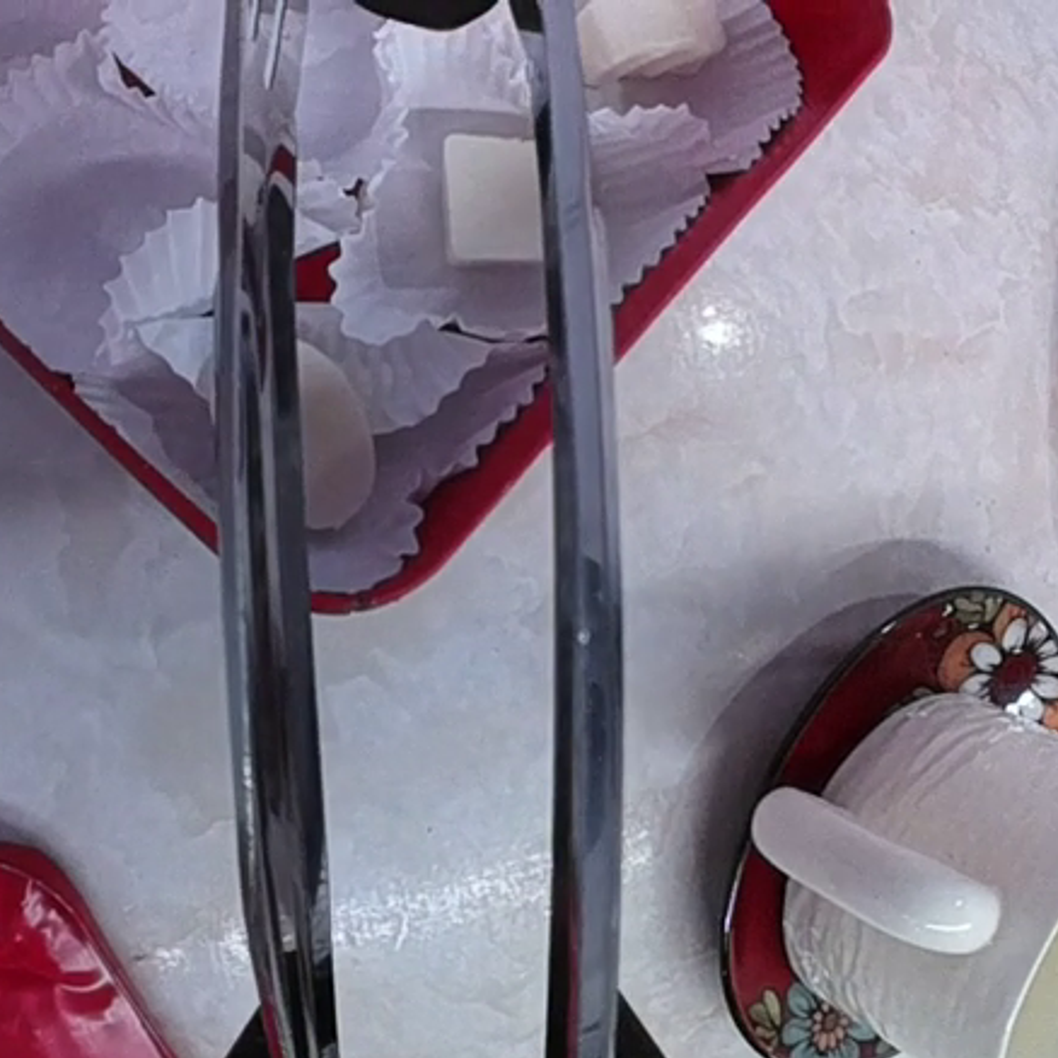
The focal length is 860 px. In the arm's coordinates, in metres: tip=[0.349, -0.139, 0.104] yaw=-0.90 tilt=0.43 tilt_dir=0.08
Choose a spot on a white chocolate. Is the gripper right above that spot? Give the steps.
White chocolate: pixel (489, 170)
Where the gripper would land: (329, 769)
Offset right in the picture ≈ 0.033 m
Offset up in the picture ≈ 0.127 m
Picture right, in the arm's axes = (cos(yaw), sin(yaw)) = (cos(-0.90), sin(-0.90)) = (0.622, -0.783)
Picture up, in the arm's axes = (-sin(yaw), cos(yaw)) = (0.783, 0.622)
Move = offset right × picture right + offset up × picture up = 0.033 × (0.622, -0.783) + 0.127 × (0.783, 0.622) = (0.120, 0.053) m
Goal = tip + move = (0.349, -0.139) + (0.120, 0.053) = (0.469, -0.086) m
Length of the move = √(0.120² + 0.053²) = 0.131 m
Lined up (within 0.02 m)? 0.131 ≥ 0.02, so no
